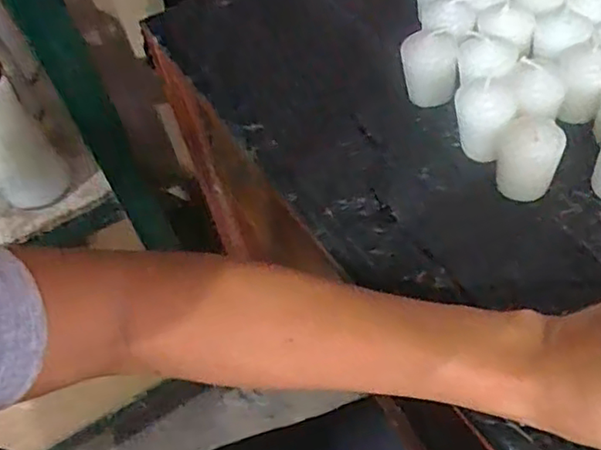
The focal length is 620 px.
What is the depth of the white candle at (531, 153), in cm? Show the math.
Edge pixels: (531, 115), (531, 202)
Actual size ≈ 5.3 cm
Apparent size = 202 - 115 = 87 px
Distance from the camera = focal length · actual size / apparent size = 620 · 5.3 / 87 = 37.8 cm
